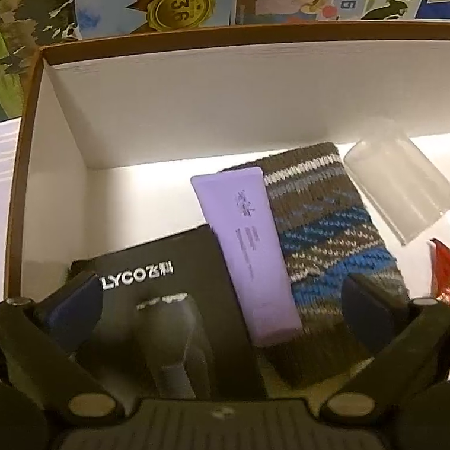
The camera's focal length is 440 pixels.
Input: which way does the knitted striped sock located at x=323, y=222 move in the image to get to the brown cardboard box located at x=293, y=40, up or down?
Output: up
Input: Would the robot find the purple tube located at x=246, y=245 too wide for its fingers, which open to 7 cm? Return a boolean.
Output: false
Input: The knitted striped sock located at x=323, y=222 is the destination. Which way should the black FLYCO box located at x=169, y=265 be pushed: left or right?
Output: right
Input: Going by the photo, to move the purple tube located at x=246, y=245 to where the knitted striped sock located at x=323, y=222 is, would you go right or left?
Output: right
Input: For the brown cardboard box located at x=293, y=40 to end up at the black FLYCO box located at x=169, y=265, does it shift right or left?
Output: left
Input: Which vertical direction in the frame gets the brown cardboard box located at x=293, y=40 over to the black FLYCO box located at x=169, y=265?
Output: down
